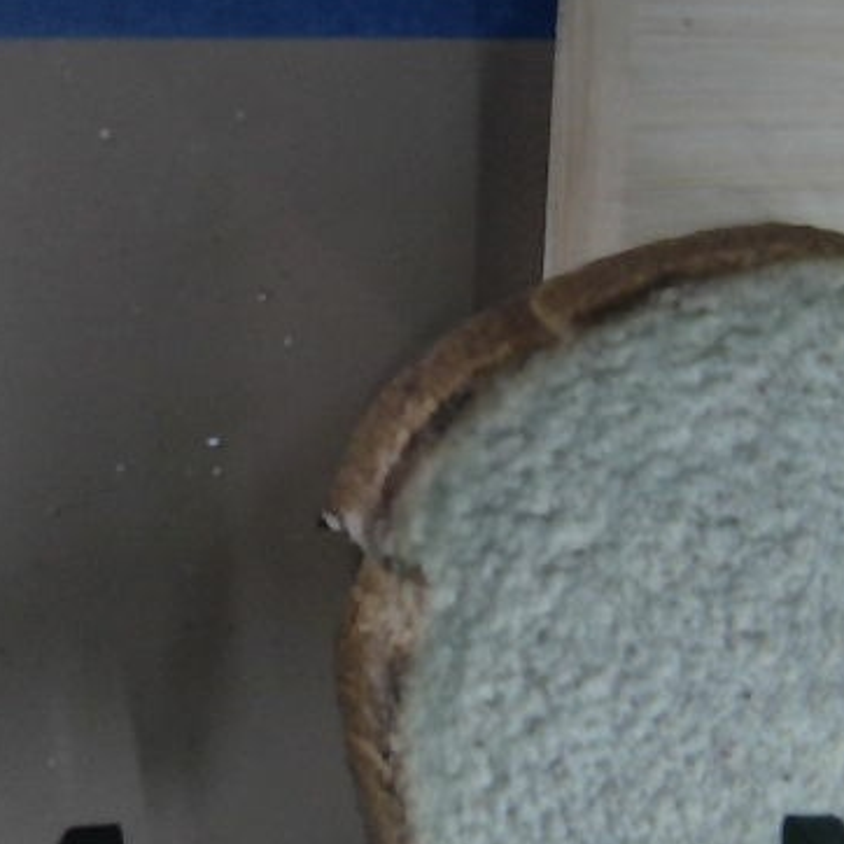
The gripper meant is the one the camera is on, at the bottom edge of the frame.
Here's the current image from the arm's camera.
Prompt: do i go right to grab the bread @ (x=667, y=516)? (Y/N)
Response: Y

